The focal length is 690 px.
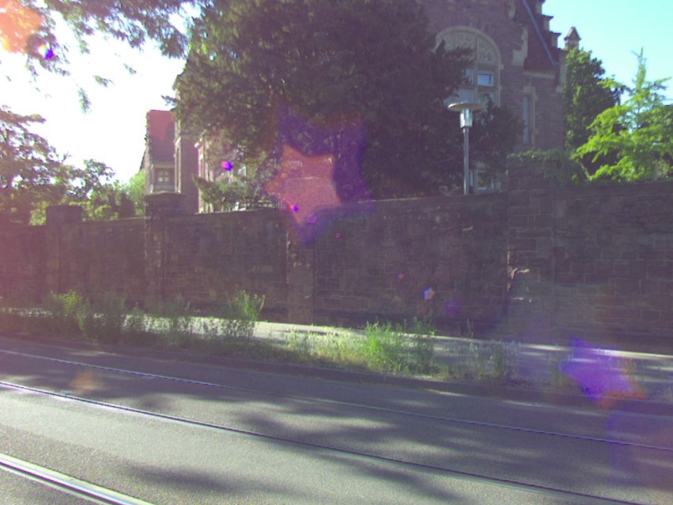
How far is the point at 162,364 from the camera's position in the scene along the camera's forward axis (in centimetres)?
1018

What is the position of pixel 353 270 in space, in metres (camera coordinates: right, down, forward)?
(0.33, 0.32, 12.69)

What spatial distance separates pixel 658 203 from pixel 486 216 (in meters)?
2.58

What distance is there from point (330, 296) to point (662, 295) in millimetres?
5948

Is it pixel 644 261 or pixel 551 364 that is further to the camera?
pixel 644 261

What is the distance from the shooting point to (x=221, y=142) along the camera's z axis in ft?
68.9

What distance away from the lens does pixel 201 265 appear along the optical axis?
1556cm

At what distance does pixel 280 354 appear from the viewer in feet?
31.6

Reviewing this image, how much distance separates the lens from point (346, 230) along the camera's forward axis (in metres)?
12.8

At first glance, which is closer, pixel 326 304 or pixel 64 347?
pixel 64 347

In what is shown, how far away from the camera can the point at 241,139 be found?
64.3ft

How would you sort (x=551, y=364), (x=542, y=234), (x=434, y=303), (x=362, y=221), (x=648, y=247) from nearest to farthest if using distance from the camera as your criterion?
(x=551, y=364) < (x=648, y=247) < (x=542, y=234) < (x=434, y=303) < (x=362, y=221)

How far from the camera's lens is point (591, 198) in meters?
9.80

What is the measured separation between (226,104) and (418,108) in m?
5.15

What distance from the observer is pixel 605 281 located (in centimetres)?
969

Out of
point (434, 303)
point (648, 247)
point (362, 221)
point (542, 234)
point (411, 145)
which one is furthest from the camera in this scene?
point (411, 145)

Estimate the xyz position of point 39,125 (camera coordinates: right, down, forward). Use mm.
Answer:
(-19254, -8021, 45502)

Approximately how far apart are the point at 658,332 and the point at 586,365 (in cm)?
172

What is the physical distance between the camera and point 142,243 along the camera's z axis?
17.0 meters

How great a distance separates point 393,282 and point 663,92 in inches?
1505

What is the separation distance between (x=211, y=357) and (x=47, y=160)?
4271cm

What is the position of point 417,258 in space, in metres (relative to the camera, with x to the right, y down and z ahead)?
(1.39, 0.10, 11.75)

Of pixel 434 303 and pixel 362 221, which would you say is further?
pixel 362 221
